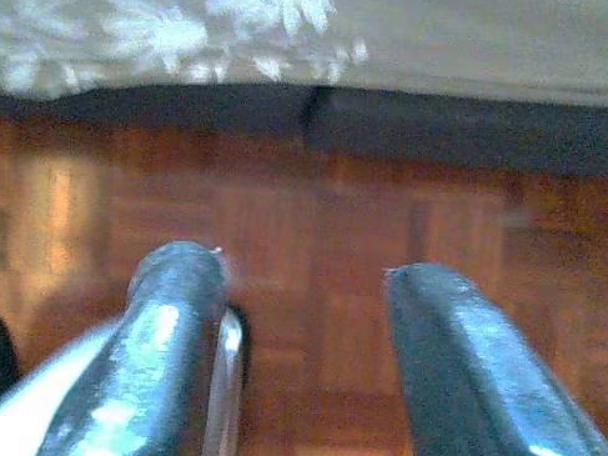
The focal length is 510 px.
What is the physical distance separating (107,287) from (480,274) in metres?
0.53

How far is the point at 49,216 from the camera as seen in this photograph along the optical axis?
659 mm

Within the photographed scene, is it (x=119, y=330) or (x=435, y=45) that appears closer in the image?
(x=119, y=330)

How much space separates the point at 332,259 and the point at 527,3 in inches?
16.73

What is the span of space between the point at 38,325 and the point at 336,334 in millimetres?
411

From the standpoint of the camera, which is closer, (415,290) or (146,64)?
(415,290)

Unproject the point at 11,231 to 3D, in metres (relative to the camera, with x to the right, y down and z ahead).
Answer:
(-0.391, 0.005, 0.645)

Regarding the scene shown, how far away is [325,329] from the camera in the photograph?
2.316 feet

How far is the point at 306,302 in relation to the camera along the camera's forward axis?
70.3 cm

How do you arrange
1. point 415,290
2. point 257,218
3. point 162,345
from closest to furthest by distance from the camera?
point 162,345 < point 415,290 < point 257,218

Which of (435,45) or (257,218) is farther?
(257,218)

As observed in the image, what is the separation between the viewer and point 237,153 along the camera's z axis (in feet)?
2.26

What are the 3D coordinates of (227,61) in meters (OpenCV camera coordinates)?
(-0.064, -0.136, 0.415)

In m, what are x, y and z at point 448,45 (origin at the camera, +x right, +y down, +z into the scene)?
(0.110, -0.139, 0.396)

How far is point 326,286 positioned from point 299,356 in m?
0.10

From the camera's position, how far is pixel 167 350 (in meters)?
0.06

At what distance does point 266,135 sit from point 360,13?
34.6cm

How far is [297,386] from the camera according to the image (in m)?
0.69

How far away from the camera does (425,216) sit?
2.405 ft

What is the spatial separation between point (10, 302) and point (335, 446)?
48.9 centimetres

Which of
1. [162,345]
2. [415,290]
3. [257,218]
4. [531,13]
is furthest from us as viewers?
[257,218]

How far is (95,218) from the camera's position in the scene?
2.181 feet

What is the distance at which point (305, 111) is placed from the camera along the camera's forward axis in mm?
606
